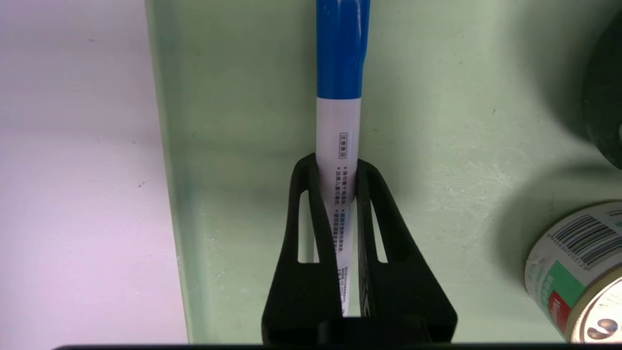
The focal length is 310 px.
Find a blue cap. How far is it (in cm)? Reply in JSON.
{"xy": [342, 15], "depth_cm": 11.2}
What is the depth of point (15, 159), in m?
0.14
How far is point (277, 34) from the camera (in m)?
0.12
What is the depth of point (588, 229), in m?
0.12
